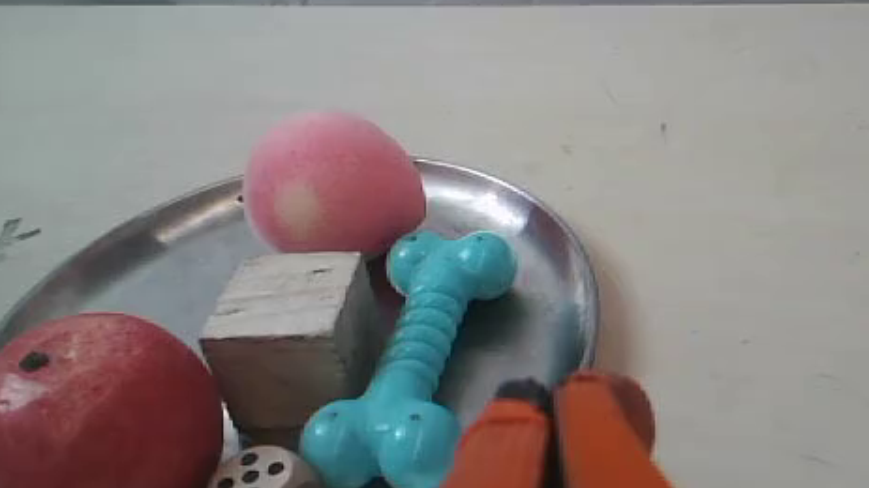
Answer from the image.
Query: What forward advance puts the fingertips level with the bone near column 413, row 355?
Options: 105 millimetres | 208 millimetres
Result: 208 millimetres
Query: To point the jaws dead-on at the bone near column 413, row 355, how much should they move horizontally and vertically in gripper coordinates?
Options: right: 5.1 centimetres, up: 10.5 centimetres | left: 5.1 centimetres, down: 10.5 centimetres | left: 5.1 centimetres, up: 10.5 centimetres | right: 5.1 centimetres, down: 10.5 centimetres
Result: left: 5.1 centimetres, down: 10.5 centimetres
